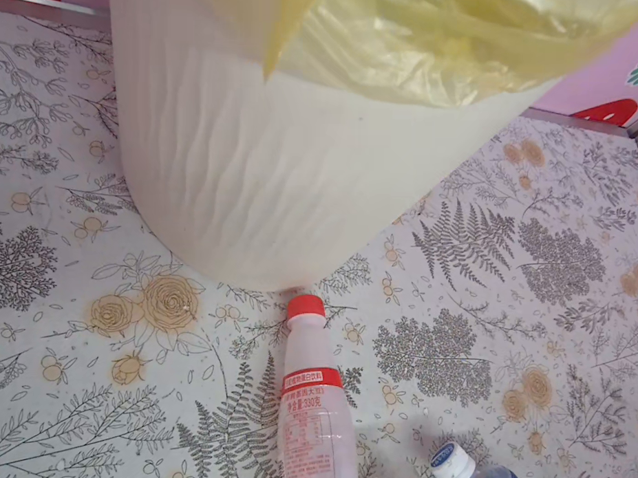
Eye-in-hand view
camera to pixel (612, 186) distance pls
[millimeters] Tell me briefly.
From the viewpoint of this photo, pixel (612, 186) is 674 millimeters away.
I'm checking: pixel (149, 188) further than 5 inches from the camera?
yes
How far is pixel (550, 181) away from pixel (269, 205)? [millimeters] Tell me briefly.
The segment joining pixel (550, 181) and pixel (269, 205) has a length of 485 millimeters.
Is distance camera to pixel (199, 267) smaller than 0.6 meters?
yes
